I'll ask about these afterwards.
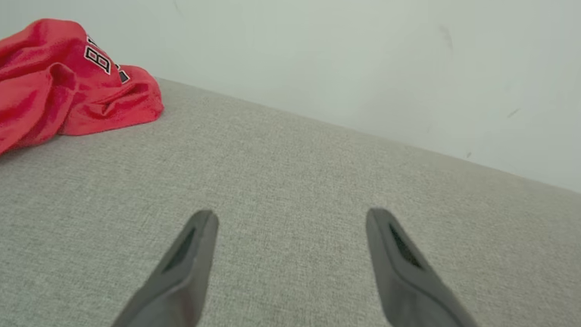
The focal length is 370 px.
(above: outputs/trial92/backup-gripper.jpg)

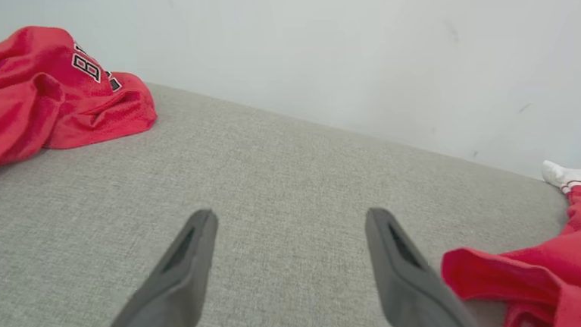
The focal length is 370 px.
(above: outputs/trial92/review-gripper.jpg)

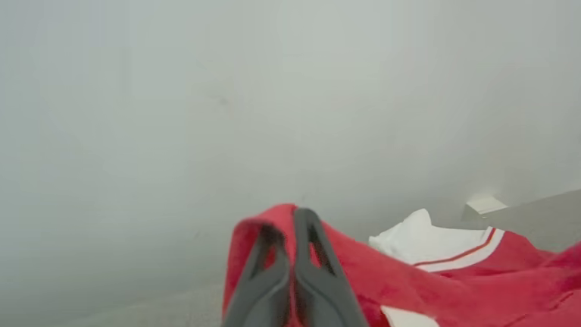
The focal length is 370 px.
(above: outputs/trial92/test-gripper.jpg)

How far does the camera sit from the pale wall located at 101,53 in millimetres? Around 370 millimetres
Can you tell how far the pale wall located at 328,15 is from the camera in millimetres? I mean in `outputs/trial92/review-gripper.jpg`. Around 553 millimetres
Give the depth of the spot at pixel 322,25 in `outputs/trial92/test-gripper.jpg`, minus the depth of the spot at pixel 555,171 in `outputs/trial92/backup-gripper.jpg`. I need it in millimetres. -238 millimetres
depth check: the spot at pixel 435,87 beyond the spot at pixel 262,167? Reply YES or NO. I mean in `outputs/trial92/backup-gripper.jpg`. YES
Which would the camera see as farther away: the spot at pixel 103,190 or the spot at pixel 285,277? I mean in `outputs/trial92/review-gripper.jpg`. The spot at pixel 103,190
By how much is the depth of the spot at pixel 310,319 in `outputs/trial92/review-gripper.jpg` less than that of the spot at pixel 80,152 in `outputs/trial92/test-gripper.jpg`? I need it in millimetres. 236 millimetres
